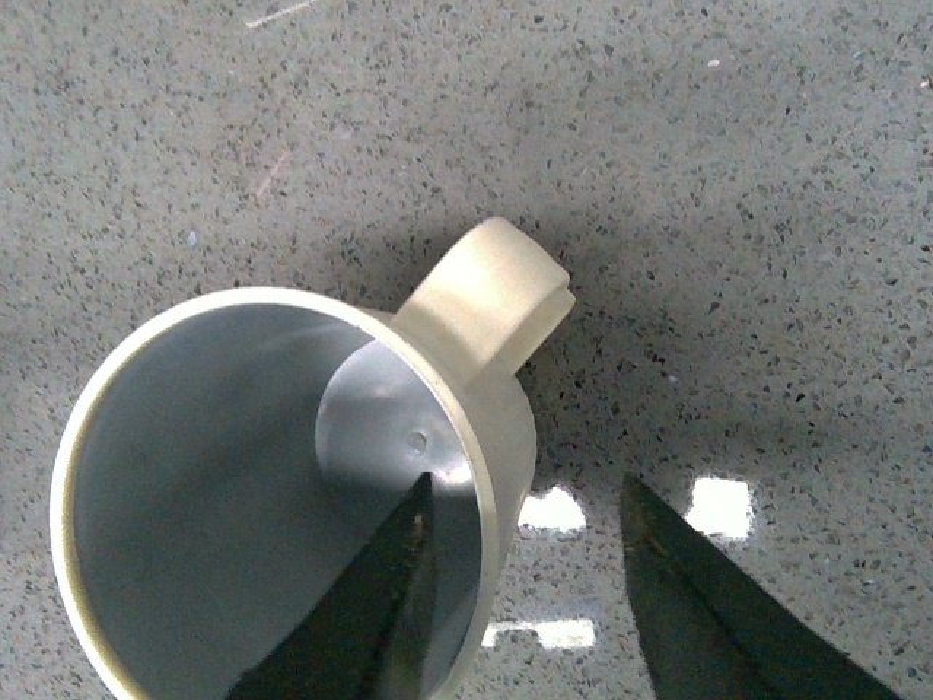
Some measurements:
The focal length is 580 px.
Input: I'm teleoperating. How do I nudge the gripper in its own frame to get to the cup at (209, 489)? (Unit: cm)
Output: left 6.9 / down 2.6 / forward 2.6
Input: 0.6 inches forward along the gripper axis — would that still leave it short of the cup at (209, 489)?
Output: Yes.
